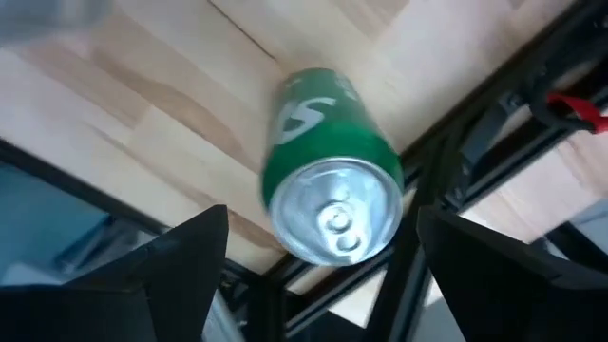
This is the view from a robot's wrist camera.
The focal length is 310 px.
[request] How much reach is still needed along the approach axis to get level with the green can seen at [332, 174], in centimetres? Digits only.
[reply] 1.4
